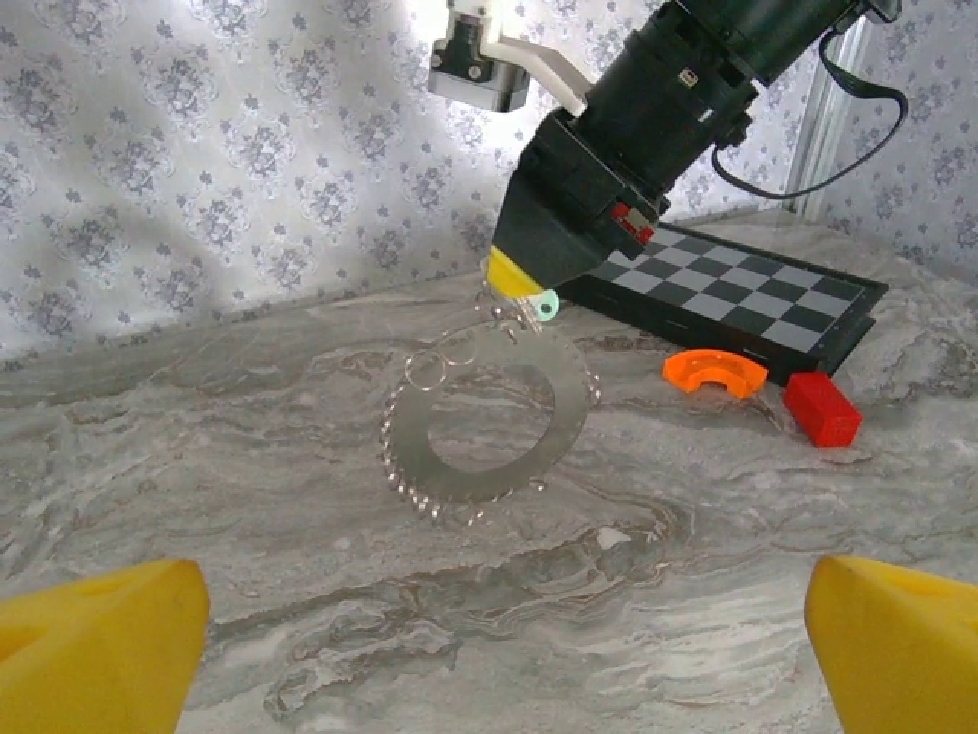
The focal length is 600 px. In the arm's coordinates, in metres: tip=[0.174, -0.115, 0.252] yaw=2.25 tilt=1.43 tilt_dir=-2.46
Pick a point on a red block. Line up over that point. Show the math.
Red block: at (824, 410)
Spot straight below the gripper: below the image
Gap right in the image ≈ 0.249 m
Gap up in the image ≈ 0.312 m
Image right, in the arm's axes = (cos(yaw), sin(yaw)) = (cos(2.25), sin(2.25)) = (-0.628, 0.778)
Image up, in the arm's axes = (-sin(yaw), cos(yaw)) = (-0.778, -0.628)
Move = gap right × image right + gap up × image up = 0.249 × (-0.628, 0.778) + 0.312 × (-0.778, -0.628) = (-0.399, -0.002) m
Target = tip + move = (0.174, -0.115) + (-0.399, -0.002) = (-0.225, -0.117) m
Distance to move = √((-0.399)² + (-0.002)²) = 0.399 m
Lined up before moving (within 0.02 m)? 0.399 ≥ 0.02, so no
